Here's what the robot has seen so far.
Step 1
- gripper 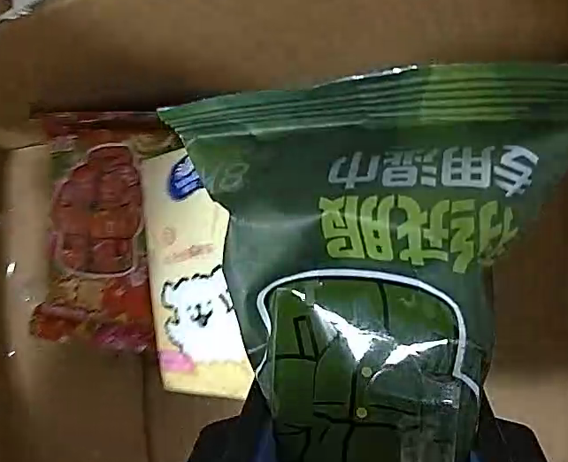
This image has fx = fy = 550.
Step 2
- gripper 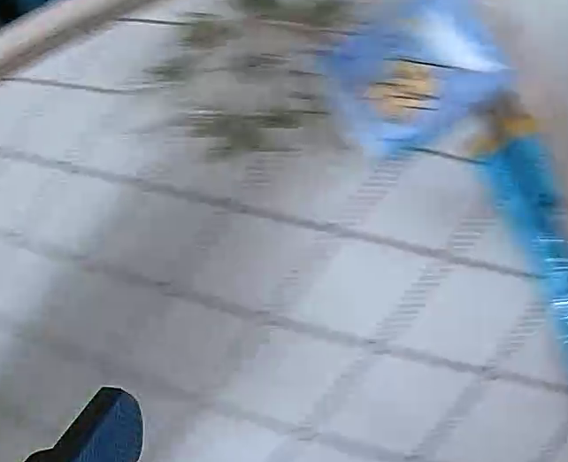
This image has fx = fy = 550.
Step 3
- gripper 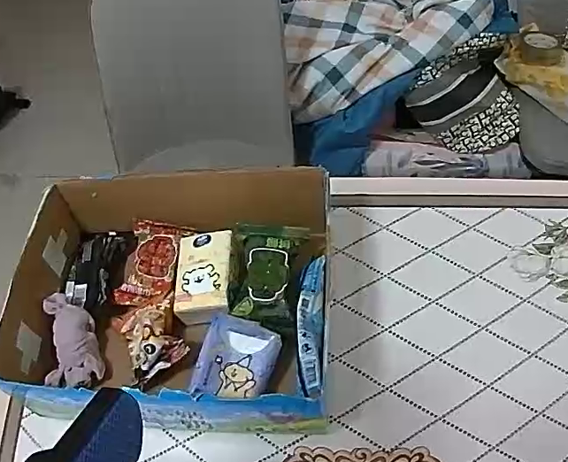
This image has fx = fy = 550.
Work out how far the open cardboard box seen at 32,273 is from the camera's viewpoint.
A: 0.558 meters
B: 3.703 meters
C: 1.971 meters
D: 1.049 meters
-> A
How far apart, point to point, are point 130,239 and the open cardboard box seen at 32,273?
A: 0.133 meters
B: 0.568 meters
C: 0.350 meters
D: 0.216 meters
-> A
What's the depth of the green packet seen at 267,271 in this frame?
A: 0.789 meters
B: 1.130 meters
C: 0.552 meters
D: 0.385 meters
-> C
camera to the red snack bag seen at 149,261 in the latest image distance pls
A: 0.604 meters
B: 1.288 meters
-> A
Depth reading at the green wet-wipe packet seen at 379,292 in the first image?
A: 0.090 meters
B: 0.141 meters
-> A
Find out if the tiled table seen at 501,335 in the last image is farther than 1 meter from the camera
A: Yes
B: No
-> B
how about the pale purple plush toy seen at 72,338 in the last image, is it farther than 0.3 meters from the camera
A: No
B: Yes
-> B
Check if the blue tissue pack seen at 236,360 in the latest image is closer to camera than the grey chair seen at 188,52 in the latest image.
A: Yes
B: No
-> A
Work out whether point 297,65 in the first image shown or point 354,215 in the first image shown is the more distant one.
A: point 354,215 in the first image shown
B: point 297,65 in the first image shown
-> B
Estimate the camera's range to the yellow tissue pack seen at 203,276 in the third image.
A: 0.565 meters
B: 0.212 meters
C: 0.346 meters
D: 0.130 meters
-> A
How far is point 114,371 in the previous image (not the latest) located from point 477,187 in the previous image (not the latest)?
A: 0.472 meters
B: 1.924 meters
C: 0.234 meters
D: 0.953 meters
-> C
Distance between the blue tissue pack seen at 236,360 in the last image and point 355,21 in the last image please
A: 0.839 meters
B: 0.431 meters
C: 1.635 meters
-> A
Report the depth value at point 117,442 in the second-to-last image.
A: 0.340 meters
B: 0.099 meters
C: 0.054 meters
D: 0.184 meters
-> B
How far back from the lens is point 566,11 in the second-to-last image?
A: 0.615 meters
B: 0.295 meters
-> B
